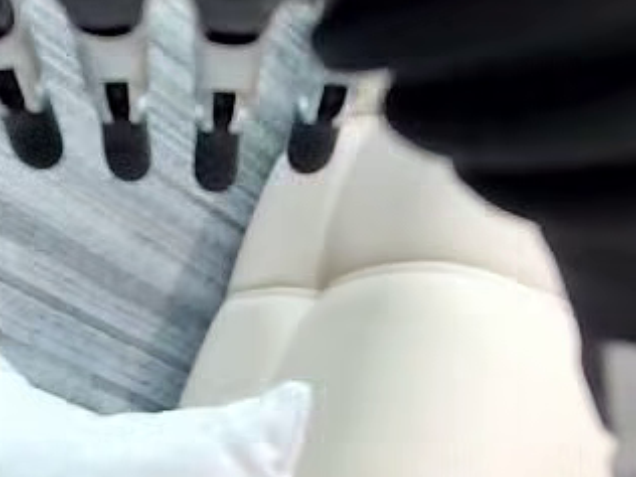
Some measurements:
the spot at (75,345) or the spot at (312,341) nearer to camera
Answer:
spot at (312,341)
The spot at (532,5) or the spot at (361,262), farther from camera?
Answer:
spot at (361,262)
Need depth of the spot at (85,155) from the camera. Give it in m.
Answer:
0.592
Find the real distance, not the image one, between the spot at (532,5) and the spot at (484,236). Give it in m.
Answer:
0.351
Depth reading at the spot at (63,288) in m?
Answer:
0.555
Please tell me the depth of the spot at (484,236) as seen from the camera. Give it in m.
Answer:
0.422
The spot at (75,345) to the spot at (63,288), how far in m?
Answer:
0.056
